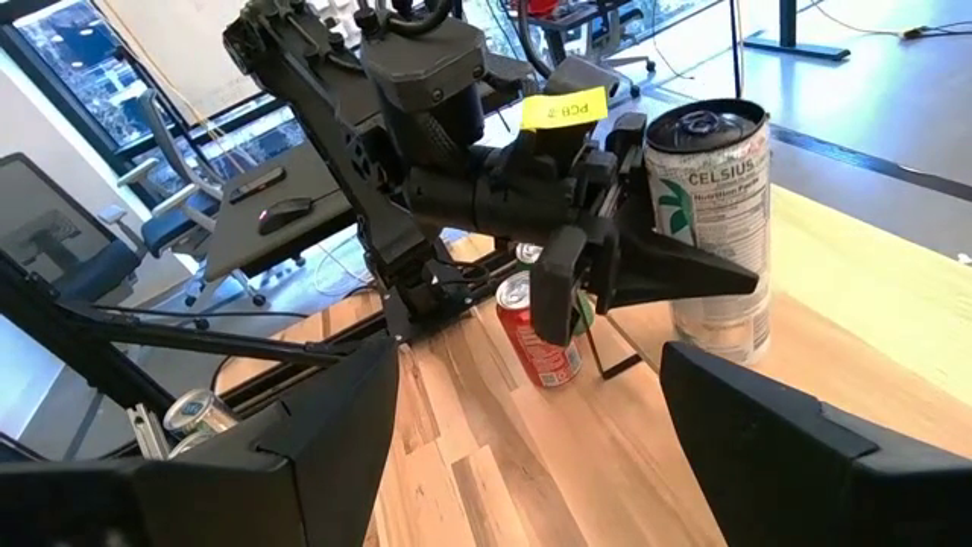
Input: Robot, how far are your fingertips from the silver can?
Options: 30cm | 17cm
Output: 17cm
